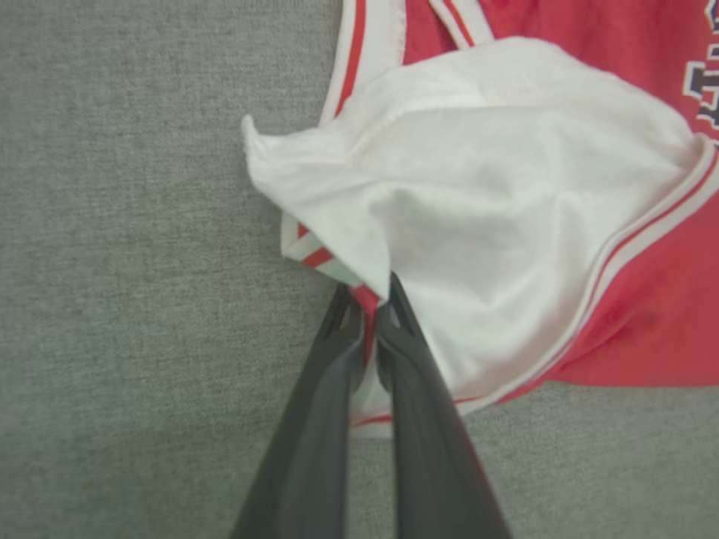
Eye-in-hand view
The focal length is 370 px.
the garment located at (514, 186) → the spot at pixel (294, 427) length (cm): 8.4
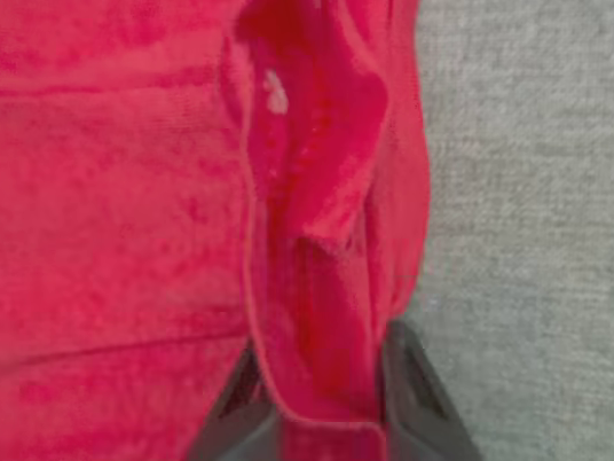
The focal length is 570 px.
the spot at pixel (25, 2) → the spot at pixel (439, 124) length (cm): 7.6
